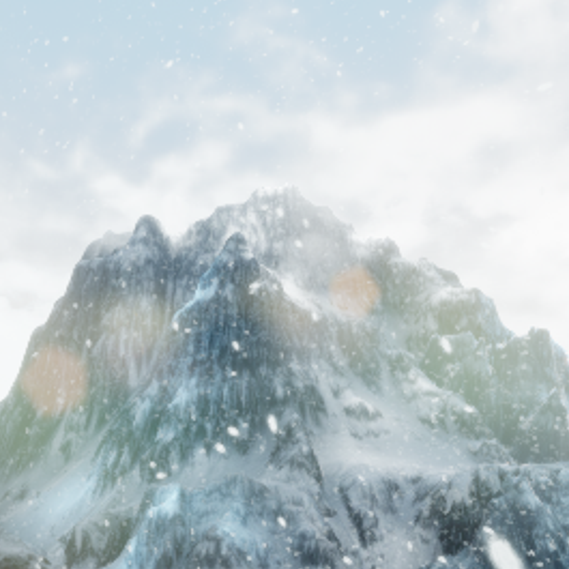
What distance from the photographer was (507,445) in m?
39.1

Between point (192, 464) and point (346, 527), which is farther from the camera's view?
point (192, 464)

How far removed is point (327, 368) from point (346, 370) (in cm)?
186

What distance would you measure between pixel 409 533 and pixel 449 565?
1.99m

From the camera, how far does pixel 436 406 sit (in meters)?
39.0

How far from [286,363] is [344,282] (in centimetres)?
1697

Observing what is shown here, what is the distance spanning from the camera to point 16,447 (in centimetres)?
4172

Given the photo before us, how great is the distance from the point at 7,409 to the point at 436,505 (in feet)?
101

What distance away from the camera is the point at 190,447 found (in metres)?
32.0

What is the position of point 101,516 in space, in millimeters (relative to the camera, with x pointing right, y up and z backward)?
(-7681, -9855, -27631)

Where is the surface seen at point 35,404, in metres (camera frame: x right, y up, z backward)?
(-16.53, -8.16, -43.74)

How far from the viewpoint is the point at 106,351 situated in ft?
146

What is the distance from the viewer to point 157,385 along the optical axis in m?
35.6

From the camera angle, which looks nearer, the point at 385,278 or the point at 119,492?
the point at 119,492

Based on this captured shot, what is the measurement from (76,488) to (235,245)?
644 inches

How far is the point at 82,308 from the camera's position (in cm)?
4756

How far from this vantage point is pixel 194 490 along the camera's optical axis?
23.6 metres

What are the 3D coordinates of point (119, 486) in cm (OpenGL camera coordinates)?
(-796, -983, -3176)

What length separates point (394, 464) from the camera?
103 ft

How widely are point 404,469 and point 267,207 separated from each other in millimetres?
28719

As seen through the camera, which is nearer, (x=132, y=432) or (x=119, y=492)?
(x=119, y=492)

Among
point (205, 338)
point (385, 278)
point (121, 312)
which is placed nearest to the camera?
point (205, 338)

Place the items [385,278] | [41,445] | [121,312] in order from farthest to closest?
[385,278], [121,312], [41,445]
